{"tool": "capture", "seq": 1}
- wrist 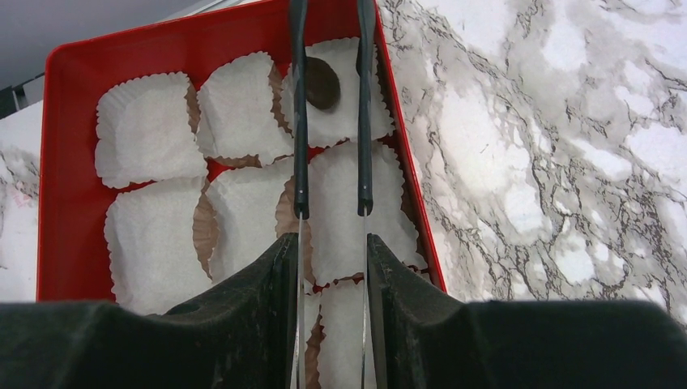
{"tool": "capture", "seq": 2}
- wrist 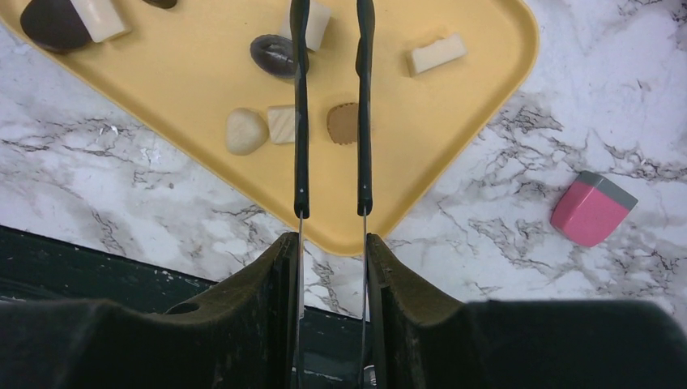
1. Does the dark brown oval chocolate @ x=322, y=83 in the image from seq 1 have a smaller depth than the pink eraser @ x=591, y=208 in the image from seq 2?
Yes
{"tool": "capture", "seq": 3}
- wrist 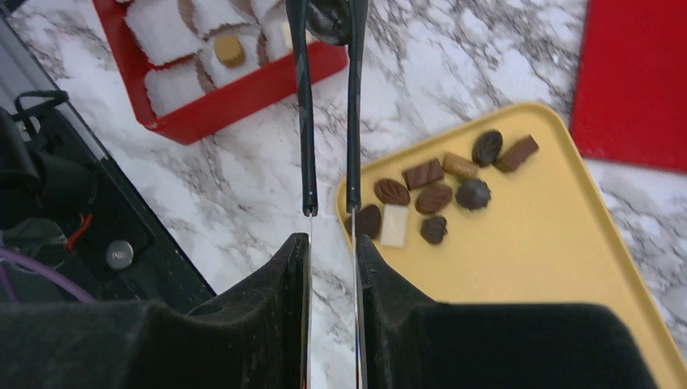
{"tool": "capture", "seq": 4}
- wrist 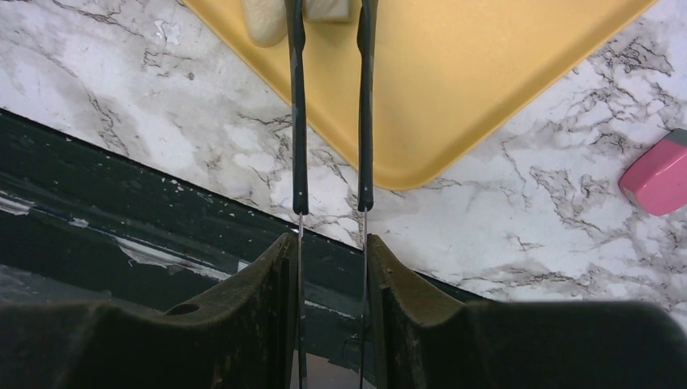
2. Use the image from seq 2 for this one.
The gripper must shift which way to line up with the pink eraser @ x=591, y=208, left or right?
Right
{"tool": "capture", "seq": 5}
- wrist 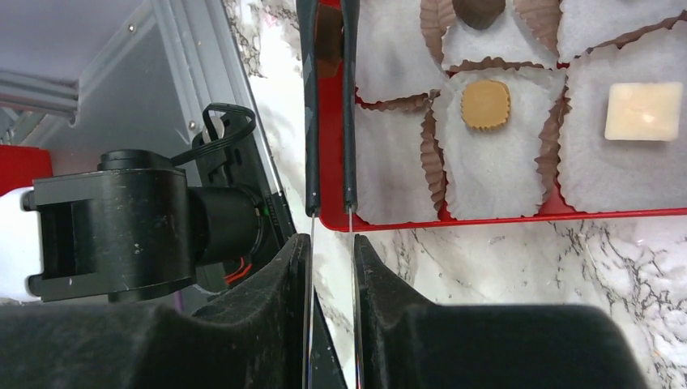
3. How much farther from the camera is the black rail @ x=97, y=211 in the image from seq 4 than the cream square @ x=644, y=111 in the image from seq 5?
8.6 centimetres
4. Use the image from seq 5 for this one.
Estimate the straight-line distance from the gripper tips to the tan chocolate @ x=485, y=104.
12.2 centimetres
